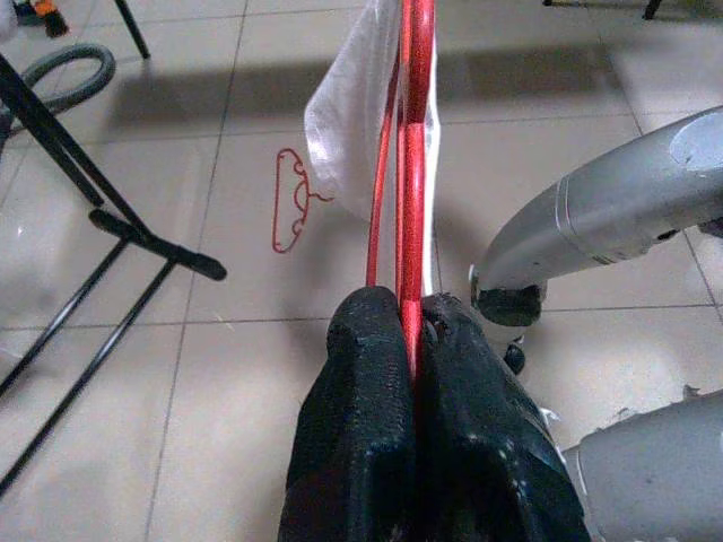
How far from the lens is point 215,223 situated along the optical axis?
112.2cm

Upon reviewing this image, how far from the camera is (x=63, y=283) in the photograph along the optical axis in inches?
41.80

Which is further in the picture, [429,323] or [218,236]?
[218,236]

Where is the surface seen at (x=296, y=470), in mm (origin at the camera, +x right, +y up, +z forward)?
(-10, -27, 62)

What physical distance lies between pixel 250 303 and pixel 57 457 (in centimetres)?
46.5

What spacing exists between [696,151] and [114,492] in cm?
100.7

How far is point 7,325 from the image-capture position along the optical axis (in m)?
1.020

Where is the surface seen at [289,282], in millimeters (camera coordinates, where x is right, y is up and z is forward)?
(-176, -29, 1036)

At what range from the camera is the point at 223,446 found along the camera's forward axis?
0.871 m

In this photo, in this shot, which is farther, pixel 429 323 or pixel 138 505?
pixel 138 505

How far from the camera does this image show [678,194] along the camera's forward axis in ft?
1.186

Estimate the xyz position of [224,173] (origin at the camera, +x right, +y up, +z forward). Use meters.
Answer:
(-0.376, 0.253, 1.196)

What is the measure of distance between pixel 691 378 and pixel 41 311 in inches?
54.48

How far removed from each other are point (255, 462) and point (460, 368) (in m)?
0.891

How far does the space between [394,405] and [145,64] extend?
65.44 inches

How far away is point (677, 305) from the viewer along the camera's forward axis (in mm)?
959

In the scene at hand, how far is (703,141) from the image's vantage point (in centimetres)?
34.9

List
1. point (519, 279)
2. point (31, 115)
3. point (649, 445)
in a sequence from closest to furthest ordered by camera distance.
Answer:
point (649, 445) → point (519, 279) → point (31, 115)

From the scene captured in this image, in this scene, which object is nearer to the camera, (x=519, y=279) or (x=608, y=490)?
(x=608, y=490)

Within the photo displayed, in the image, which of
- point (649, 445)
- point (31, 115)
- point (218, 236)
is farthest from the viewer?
point (218, 236)

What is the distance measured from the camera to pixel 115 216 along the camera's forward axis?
113.2 cm

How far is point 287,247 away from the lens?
42.69 inches

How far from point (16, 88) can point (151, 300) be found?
479mm
